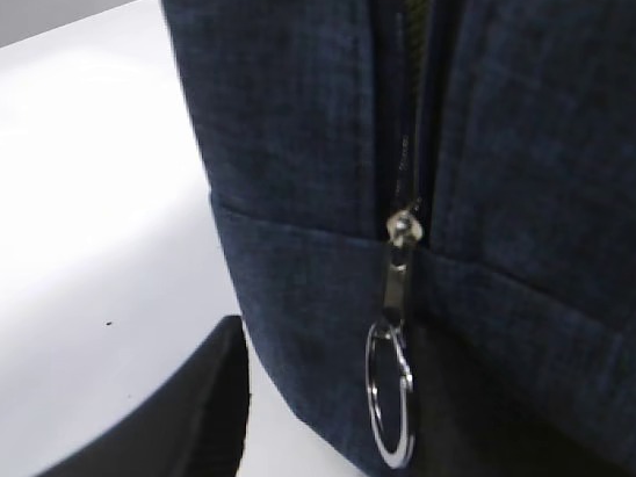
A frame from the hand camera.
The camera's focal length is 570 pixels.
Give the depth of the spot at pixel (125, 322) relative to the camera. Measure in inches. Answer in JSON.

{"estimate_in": 9.4}

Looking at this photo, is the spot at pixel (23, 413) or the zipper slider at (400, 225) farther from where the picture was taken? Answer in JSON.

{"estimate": "spot at pixel (23, 413)"}

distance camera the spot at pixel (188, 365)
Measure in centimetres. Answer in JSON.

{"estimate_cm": 9.5}

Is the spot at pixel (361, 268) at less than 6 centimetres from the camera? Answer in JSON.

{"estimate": false}

